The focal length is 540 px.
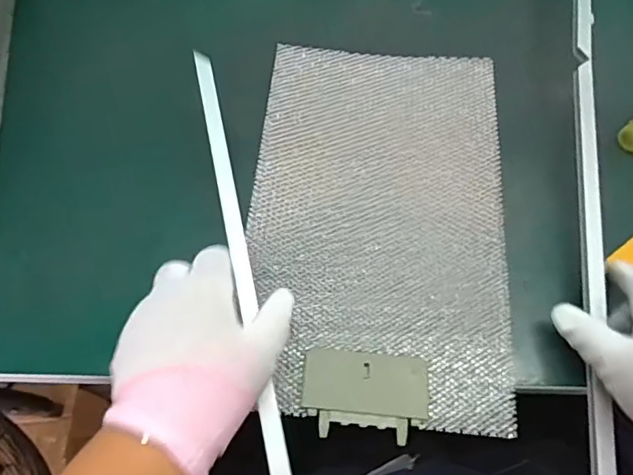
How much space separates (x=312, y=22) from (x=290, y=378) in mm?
400

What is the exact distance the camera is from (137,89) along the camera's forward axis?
538 millimetres

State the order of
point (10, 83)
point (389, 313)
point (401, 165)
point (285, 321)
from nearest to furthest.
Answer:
point (285, 321), point (389, 313), point (401, 165), point (10, 83)

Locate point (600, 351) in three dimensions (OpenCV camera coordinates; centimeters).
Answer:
(17.8, 7.2, 33.8)

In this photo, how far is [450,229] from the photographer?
426 mm

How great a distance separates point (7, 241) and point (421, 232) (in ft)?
1.115

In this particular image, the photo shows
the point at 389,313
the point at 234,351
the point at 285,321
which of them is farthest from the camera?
the point at 389,313

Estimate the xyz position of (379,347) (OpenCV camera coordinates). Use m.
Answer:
(0.045, 0.078, 0.385)

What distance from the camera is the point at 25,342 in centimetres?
44.0

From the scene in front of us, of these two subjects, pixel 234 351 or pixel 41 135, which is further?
pixel 41 135

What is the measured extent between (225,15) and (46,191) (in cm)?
26.2

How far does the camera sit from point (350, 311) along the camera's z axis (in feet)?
1.307

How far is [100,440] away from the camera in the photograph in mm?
288

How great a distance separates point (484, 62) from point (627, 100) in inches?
7.06

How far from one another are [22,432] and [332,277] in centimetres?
55.8

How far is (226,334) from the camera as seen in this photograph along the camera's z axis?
0.315 metres

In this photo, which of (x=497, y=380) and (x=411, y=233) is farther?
(x=411, y=233)

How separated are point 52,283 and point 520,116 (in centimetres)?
46.2

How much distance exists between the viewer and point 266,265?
0.412 metres

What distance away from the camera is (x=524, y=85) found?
0.537m

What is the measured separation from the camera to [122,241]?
19.34 inches

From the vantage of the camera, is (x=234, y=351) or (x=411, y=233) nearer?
(x=234, y=351)

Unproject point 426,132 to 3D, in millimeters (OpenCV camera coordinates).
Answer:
(97, -92, 473)
